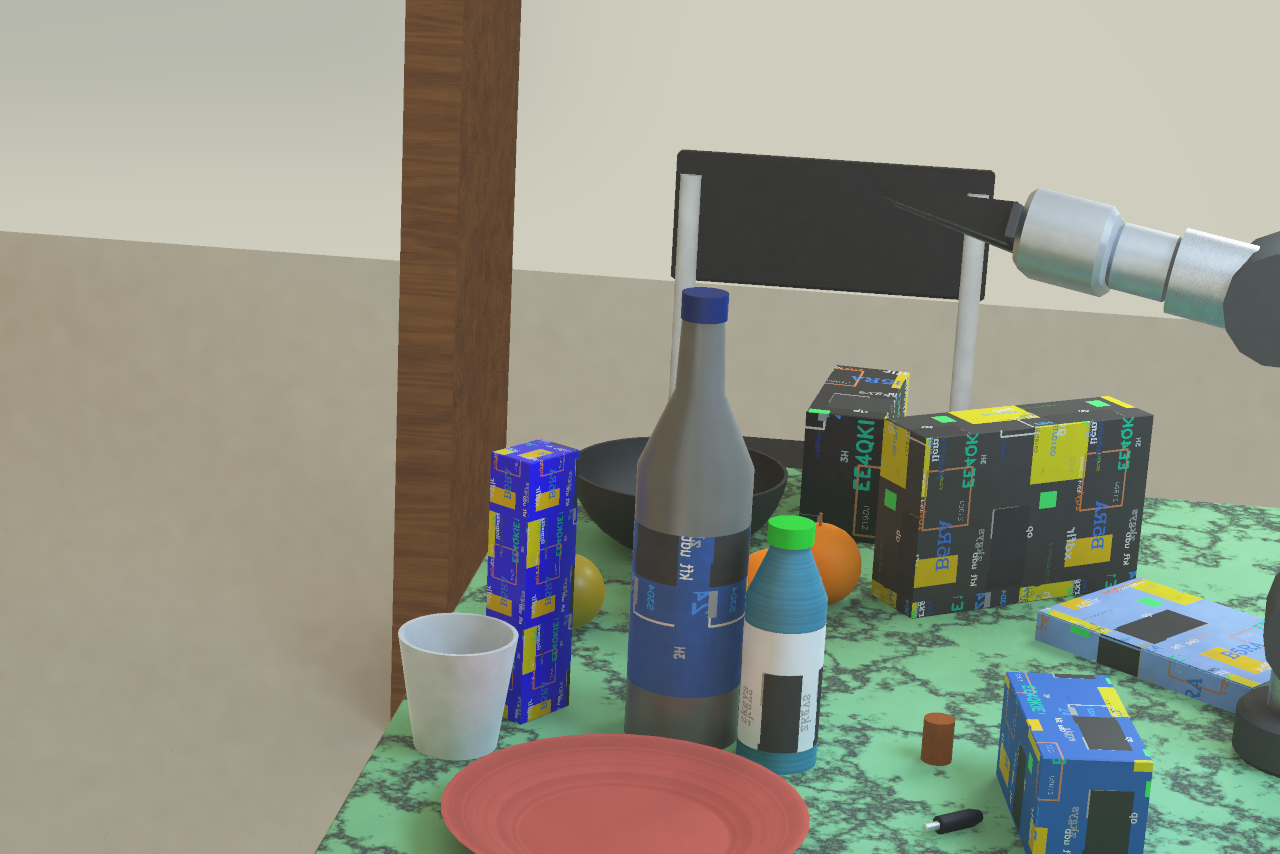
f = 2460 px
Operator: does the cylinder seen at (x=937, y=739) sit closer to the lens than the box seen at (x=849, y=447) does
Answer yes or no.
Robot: yes
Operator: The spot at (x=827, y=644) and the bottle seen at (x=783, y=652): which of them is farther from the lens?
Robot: the spot at (x=827, y=644)
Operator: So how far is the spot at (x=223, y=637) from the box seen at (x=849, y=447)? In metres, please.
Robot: 1.99 metres
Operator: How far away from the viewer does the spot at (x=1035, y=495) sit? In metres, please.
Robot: 1.90 metres
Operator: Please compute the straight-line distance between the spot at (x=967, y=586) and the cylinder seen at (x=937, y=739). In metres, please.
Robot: 0.30 metres
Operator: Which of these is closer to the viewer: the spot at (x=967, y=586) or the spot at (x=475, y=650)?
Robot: the spot at (x=475, y=650)
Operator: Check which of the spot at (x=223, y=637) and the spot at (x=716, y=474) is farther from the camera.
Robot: the spot at (x=223, y=637)
